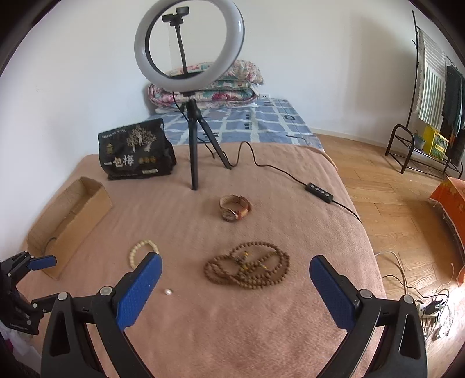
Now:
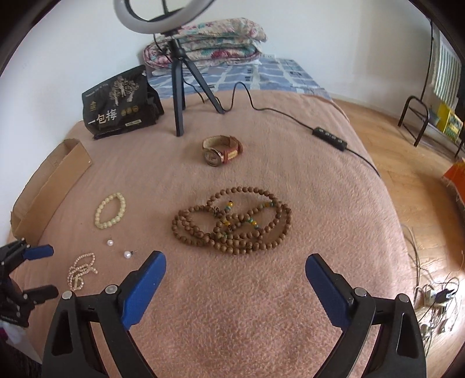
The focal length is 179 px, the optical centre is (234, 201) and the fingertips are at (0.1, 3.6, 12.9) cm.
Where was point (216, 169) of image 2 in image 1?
[232, 225]
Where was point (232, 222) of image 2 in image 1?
[249, 267]
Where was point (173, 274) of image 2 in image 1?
[208, 304]
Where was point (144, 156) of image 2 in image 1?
[167, 207]
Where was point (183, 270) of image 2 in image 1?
[215, 302]
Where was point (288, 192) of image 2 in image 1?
[287, 243]
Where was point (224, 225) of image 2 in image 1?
[243, 269]
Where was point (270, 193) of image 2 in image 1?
[274, 245]
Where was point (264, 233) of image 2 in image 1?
[272, 274]
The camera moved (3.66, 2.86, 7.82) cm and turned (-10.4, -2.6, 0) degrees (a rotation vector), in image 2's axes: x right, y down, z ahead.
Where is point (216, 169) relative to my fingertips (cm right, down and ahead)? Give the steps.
In image 1: (232, 225)
Lens distortion: small
Without the rotation = (232, 225) rotated by (10.4, 2.6, 0) degrees = (240, 192)
Shift in x = 240 − 216 = 24 px
Pixels from centre = 240 − 234 = 6 px
Depth = (focal length × move right − pixels from centre × move ahead) ÷ shift = (179 × 3.66 − 6 × 7.82) ÷ 24 = (655.14 − 46.92) ÷ 24 = 608.22 ÷ 24 = 25.3 cm
Right of the camera = (x − centre x) × depth ÷ focal length = (216 − 234) × 25.3 ÷ 179 = -2.5 cm
Down from the camera = (y − centre y) × depth ÷ focal length = (169 − 201) × 25.3 ÷ 179 = -4.5 cm
From the fingertips = (right, down, depth) − fingertips = (-2.5, -4.5, 25.3) − (0.1, 3.6, 12.9) = (-2.6, -8.1, 12.4) cm
If I closed now, would that point be between the fingertips? no
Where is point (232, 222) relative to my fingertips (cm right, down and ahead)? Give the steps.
In image 1: (249, 267)
Lens distortion: too large to triangulate
Depth by eye ≈ 19.0 cm
Right of the camera = (x − centre x) × depth ÷ focal length = (232 − 234) × 19.0 ÷ 179 = -0.2 cm
Down from the camera = (y − centre y) × depth ÷ focal length = (222 − 201) × 19.0 ÷ 179 = 2.2 cm
From the fingertips = (right, down, depth) − fingertips = (-0.2, 2.2, 19.0) − (0.1, 3.6, 12.9) = (-0.3, -1.4, 6.1) cm
If I closed now, would that point be between the fingertips? no
